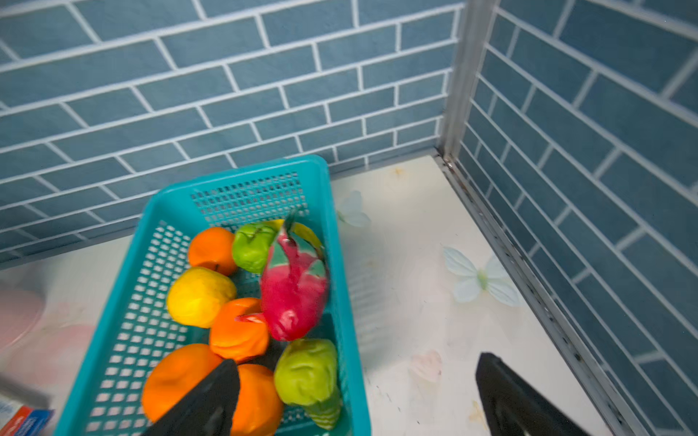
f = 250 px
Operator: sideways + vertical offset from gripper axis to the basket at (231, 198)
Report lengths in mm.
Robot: Left by 194 mm and down by 50 mm
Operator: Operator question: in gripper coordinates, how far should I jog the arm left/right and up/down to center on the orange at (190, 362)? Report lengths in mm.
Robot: Left by 180 mm and down by 158 mm
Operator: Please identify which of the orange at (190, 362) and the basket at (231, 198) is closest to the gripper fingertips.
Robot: The orange
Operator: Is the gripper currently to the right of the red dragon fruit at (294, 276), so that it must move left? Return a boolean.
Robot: True
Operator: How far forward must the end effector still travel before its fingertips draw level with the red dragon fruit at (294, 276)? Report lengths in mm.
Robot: 167 mm
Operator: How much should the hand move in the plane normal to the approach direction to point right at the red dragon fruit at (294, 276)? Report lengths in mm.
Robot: Left by 66 mm and down by 85 mm
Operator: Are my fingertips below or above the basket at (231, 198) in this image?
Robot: Below
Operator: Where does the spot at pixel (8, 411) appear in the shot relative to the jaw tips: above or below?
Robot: Below
